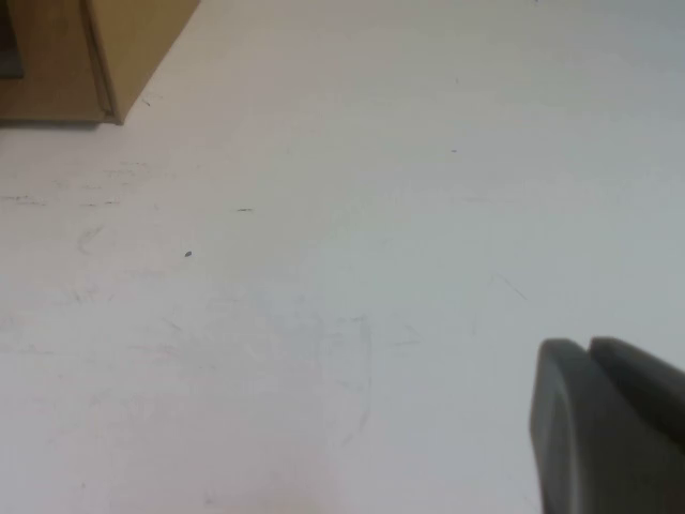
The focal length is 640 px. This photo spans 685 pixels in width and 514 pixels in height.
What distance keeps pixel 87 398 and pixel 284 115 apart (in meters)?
0.252

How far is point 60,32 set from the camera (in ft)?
1.298

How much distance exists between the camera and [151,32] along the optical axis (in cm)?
49.2

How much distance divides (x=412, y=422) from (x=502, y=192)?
6.91 inches

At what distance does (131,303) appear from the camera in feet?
1.024

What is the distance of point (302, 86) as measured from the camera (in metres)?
0.486

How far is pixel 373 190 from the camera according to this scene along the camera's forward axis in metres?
0.385

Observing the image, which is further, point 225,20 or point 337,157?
point 225,20

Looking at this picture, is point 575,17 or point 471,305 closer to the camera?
point 471,305

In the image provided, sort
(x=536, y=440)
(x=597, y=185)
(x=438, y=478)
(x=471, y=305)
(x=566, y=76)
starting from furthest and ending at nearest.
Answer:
(x=566, y=76) > (x=597, y=185) > (x=471, y=305) > (x=438, y=478) > (x=536, y=440)

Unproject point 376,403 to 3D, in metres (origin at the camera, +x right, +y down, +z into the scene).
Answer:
(0.018, 0.058, 0.269)

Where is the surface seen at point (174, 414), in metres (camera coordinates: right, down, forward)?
(-0.065, 0.061, 0.264)

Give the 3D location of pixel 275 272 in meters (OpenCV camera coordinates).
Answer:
(-0.030, 0.004, 0.329)

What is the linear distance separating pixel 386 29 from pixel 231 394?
0.405 m

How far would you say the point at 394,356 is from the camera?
0.288 metres

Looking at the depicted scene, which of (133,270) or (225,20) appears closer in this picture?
(133,270)

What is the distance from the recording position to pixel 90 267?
0.332 metres

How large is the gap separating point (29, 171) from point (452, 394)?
11.37 inches

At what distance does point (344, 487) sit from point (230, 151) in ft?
0.802

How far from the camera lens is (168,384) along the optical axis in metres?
0.275

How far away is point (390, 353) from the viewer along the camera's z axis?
11.37 inches

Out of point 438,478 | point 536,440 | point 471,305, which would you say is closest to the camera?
point 536,440

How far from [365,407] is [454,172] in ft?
0.607
